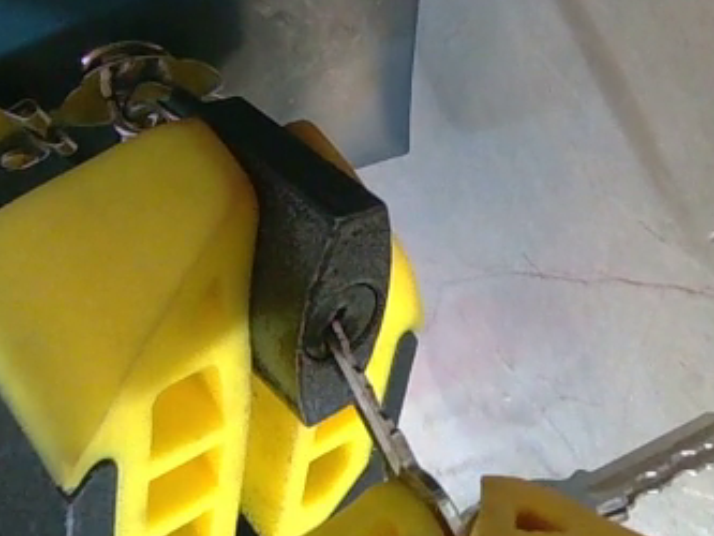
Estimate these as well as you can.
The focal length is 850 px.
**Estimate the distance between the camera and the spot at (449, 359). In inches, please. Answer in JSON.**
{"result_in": 9.8}

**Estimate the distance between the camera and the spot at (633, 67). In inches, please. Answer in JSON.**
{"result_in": 4.7}

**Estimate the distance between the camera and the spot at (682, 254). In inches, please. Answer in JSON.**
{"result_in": 4.9}

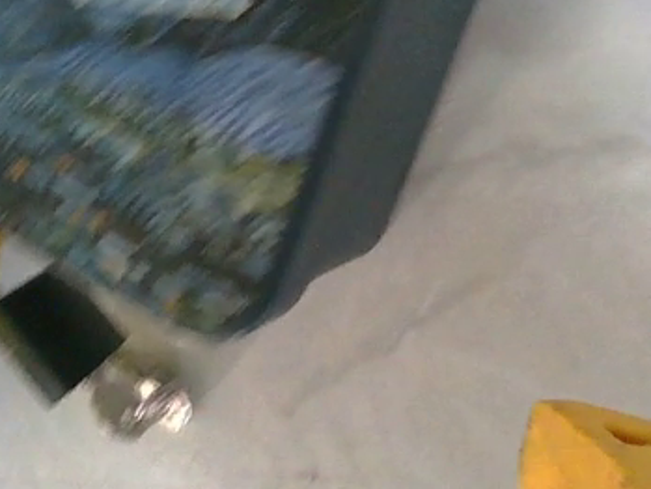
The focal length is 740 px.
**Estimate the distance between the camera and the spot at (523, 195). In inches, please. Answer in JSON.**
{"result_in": 6.7}

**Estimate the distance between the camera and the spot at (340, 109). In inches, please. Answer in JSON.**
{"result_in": 4.0}

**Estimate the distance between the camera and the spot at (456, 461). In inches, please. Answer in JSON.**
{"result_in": 7.2}

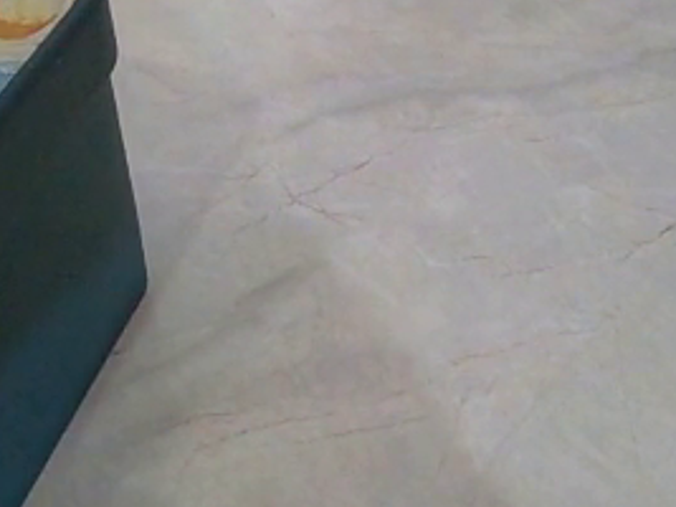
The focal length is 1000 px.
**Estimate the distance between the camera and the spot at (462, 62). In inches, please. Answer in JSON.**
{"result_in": 10.7}

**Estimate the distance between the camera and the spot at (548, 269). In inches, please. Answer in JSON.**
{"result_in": 8.7}

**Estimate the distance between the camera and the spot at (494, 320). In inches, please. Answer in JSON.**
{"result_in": 8.3}

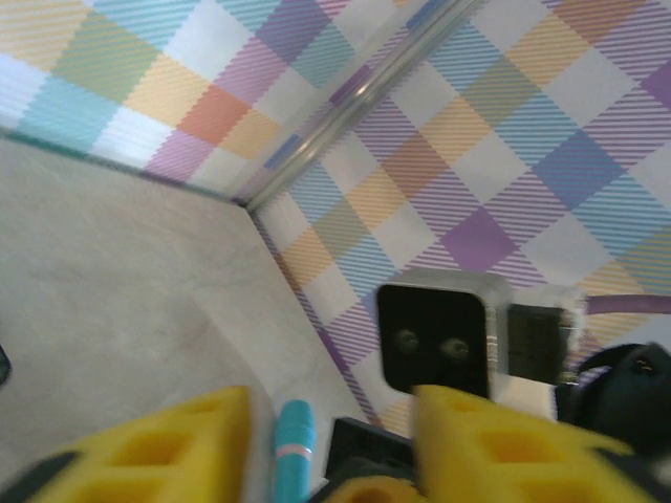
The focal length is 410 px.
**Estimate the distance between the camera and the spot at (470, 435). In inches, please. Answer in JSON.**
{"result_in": 2.7}

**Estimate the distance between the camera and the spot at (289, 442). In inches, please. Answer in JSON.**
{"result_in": 17.1}

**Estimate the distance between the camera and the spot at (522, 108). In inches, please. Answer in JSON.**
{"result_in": 25.3}

